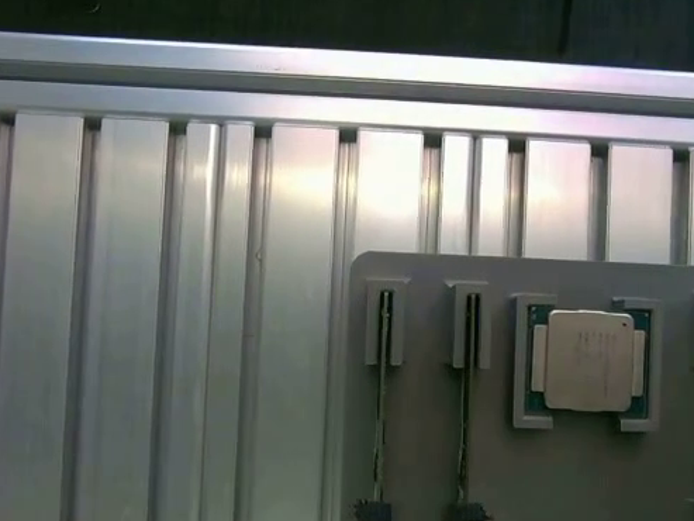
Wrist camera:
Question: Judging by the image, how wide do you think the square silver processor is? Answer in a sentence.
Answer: To grasp the square silver processor, the gripper must open about 1.5 inches.

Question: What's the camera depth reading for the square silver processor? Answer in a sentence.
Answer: Relative to the camera, the square silver processor sits at a depth of 9.4 inches.

